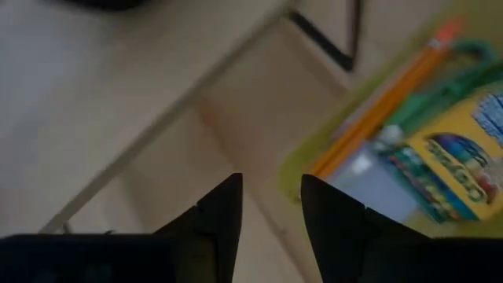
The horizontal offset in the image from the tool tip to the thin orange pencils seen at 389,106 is 4.4 inches right.
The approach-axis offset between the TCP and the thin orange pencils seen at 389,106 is 5.0 inches.
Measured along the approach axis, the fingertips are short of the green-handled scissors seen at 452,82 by 4.8 inches.
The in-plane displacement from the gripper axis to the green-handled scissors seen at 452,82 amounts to 6.2 inches right and 1.2 inches up.
